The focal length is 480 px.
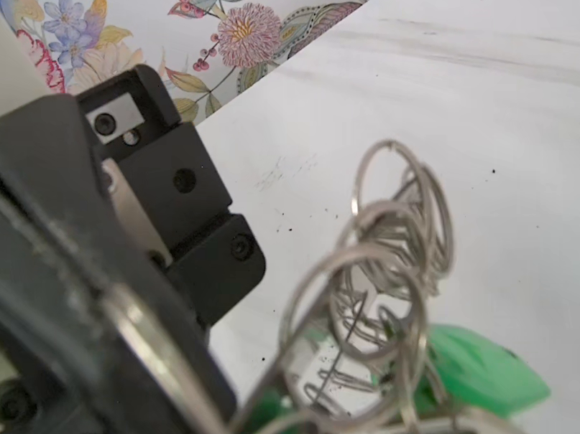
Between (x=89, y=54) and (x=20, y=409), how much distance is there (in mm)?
562

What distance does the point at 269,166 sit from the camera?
1.648 feet

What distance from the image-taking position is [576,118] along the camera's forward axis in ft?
1.19

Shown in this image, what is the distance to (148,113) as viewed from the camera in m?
0.14

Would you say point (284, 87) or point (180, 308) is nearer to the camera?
point (180, 308)

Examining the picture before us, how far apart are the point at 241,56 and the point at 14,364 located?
1.938 feet

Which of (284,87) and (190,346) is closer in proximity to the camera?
(190,346)

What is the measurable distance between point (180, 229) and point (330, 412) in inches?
2.91

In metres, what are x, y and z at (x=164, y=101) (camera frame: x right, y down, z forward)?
(-0.037, -0.032, 0.138)

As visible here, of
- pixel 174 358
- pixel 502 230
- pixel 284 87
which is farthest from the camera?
pixel 284 87

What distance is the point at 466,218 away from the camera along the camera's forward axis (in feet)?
1.20

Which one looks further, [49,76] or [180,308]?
[49,76]

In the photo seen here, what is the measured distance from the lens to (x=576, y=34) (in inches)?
16.01

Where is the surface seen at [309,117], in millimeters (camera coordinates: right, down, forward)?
(20, -104, 515)

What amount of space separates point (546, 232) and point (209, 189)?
27.5 centimetres

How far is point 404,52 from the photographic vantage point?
50.0 centimetres

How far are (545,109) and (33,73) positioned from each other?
378 mm

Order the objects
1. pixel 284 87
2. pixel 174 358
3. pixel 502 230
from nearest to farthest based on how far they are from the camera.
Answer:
pixel 174 358
pixel 502 230
pixel 284 87

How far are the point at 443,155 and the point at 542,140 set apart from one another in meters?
0.07

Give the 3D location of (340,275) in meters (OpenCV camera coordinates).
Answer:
(0.009, 0.009, 0.085)

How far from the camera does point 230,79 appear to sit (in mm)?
653

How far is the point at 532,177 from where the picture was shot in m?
0.36

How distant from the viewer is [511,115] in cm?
39.3
